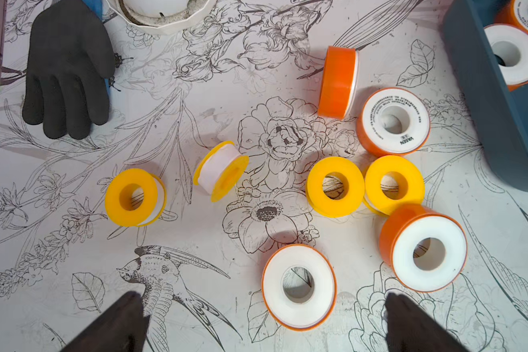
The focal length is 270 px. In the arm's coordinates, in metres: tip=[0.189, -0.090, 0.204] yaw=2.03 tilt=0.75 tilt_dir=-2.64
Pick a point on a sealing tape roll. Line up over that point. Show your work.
Sealing tape roll: at (301, 311)
Going straight down, the gripper lands at: (275, 263)
Error right in the picture ≈ 0.025 m
Error up in the picture ≈ -0.040 m
Picture right, in the arm's axes = (cos(yaw), sin(yaw)) = (cos(2.03), sin(2.03)) = (-0.443, 0.896)
Picture up, in the arm's axes = (-sin(yaw), cos(yaw)) = (-0.896, -0.443)
Move = error right * picture right + error up * picture up = 0.025 * (-0.443, 0.896) + (-0.040) * (-0.896, -0.443) = (0.025, 0.040) m
Target = tip + move = (0.189, -0.090) + (0.025, 0.040) = (0.214, -0.050) m
Length of the move = sqrt(0.025^2 + 0.040^2) = 0.047 m
Lined up already (within 0.02 m)? 0.047 >= 0.02, so no
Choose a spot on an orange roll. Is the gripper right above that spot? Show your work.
Orange roll: at (341, 61)
Going straight down, the gripper lands at: (275, 263)
Error right in the picture ≈ 0.071 m
Error up in the picture ≈ 0.181 m
Picture right, in the arm's axes = (cos(yaw), sin(yaw)) = (cos(2.03), sin(2.03)) = (-0.443, 0.896)
Picture up, in the arm's axes = (-sin(yaw), cos(yaw)) = (-0.896, -0.443)
Move = error right * picture right + error up * picture up = 0.071 * (-0.443, 0.896) + 0.181 * (-0.896, -0.443) = (-0.194, -0.017) m
Target = tip + move = (0.189, -0.090) + (-0.194, -0.017) = (-0.005, -0.107) m
Length of the move = sqrt((-0.194)^2 + (-0.017)^2) = 0.195 m
Lined up (within 0.02 m)? 0.195 >= 0.02, so no
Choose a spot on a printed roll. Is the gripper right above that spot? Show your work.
Printed roll: at (392, 124)
Going straight down, the gripper lands at: (275, 263)
Error right in the picture ≈ 0.138 m
Error up in the picture ≈ 0.139 m
Picture right, in the arm's axes = (cos(yaw), sin(yaw)) = (cos(2.03), sin(2.03)) = (-0.443, 0.896)
Picture up, in the arm's axes = (-sin(yaw), cos(yaw)) = (-0.896, -0.443)
Move = error right * picture right + error up * picture up = 0.138 * (-0.443, 0.896) + 0.139 * (-0.896, -0.443) = (-0.186, 0.062) m
Target = tip + move = (0.189, -0.090) + (-0.186, 0.062) = (0.003, -0.028) m
Length of the move = sqrt((-0.186)^2 + 0.062^2) = 0.196 m
Lined up (within 0.02 m)? 0.196 >= 0.02, so no
